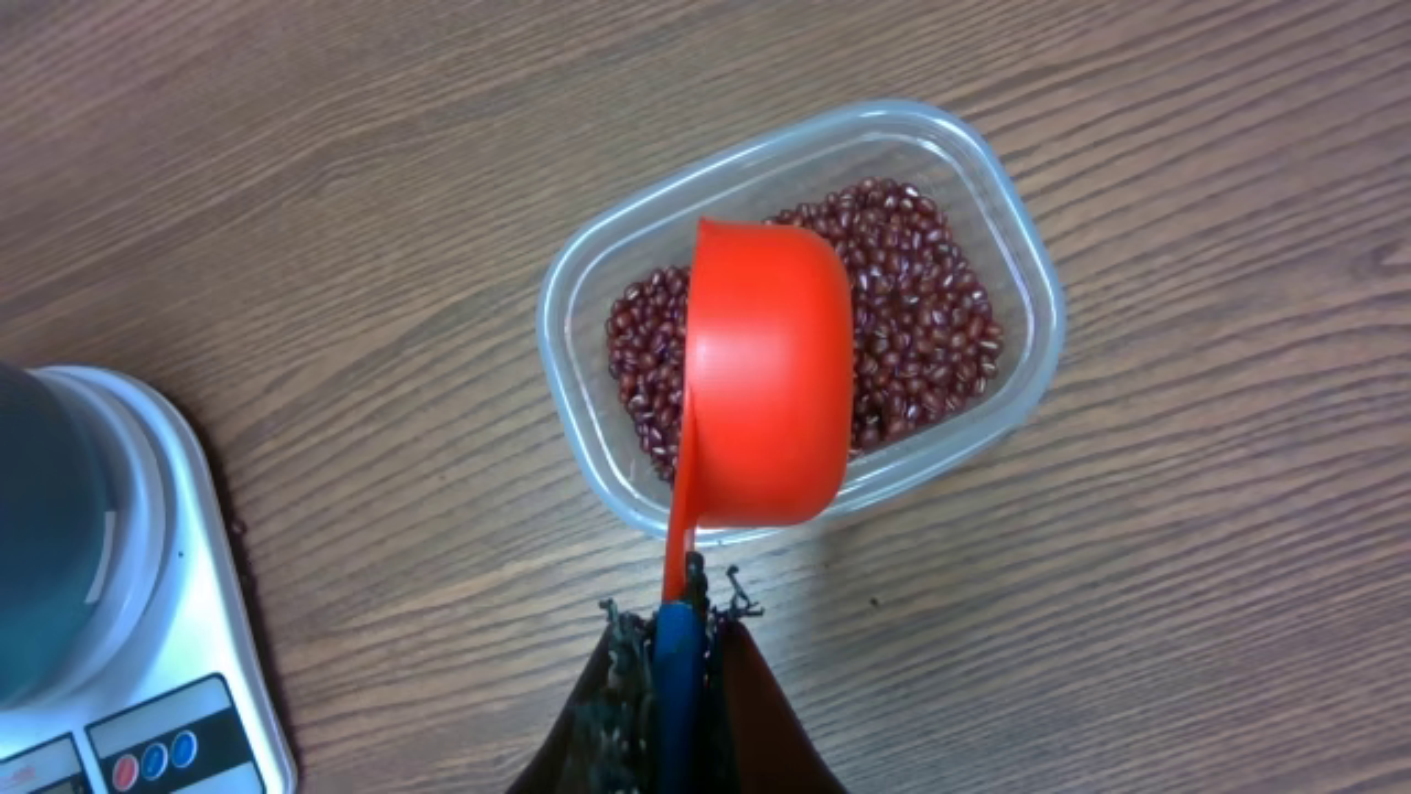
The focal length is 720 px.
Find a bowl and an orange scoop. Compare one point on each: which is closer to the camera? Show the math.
Bowl: pixel (894, 140), depth ≈ 23.4 cm
Orange scoop: pixel (766, 400), depth ≈ 10.3 cm
Compare the depths: 10.3 < 23.4
Closer: orange scoop
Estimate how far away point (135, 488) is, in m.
0.290
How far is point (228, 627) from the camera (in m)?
0.296
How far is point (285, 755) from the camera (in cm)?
29.6
